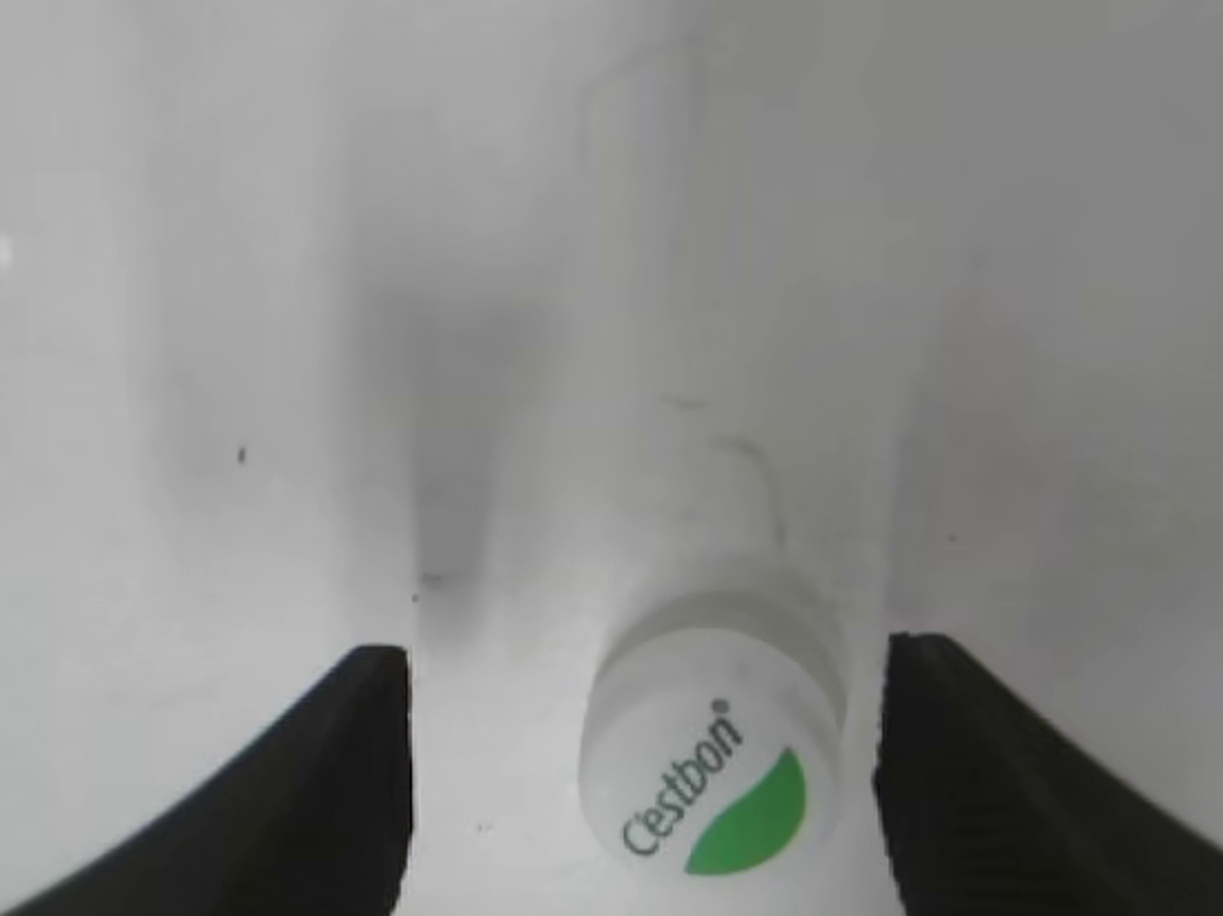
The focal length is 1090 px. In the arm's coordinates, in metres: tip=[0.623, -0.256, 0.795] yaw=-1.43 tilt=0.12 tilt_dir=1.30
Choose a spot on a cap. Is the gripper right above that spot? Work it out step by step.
Cap: at (711, 758)
Going straight down, the gripper lands at: (649, 723)
Gap right in the image ≈ 0.007 m
Gap up in the image ≈ -0.003 m
Image right, in the arm's axes = (cos(yaw), sin(yaw)) = (cos(-1.43), sin(-1.43)) = (0.140, -0.990)
Image up, in the arm's axes = (-sin(yaw), cos(yaw)) = (0.990, 0.140)
Move = gap right * image right + gap up * image up = 0.007 * (0.140, -0.990) + (-0.003) * (0.990, 0.140) = (-0.002, -0.007) m
New position = tip + move = (0.623, -0.256) + (-0.002, -0.007) = (0.621, -0.263) m
Length of the move = sqrt((-0.002)^2 + (-0.007)^2) = 0.007 m
Lined up (within 0.02 m)? 0.007 < 0.02, so yes
